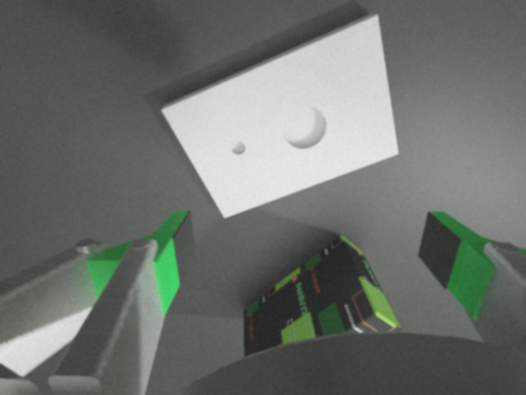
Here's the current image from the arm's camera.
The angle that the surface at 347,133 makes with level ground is 0 degrees.
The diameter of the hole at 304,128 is 0.9 inches.
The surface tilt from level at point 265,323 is 90 degrees.
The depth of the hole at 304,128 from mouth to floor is 0.2 inches.
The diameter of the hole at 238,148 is 0.3 inches.
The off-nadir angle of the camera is 32 degrees.
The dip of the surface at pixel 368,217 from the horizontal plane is 0 degrees.
